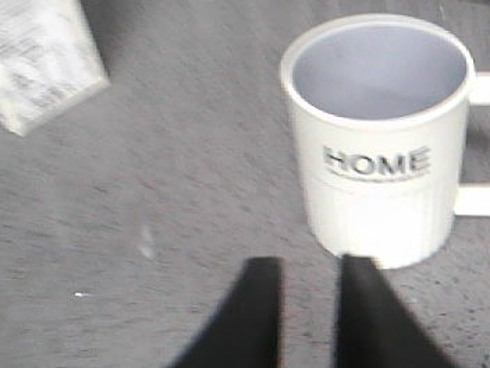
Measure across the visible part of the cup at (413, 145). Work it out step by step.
Actual span ≈ 11.9 cm
Edges: (389, 14), (434, 251)
Span in pixels = √((434 − 389)² + (251 − 14)²) = 241 px
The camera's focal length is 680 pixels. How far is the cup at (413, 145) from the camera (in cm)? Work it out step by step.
Distance from the camera = focal length × actual span / span in pixels = 680 × 11.9 / 241 = 33.6 cm
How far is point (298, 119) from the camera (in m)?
0.303
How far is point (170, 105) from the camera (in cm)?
46.7
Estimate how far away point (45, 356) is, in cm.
32.3
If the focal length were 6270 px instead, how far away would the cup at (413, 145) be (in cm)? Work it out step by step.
Distance from the camera = focal length × actual span / span in pixels = 6270 × 11.9 / 241 = 309.6 cm
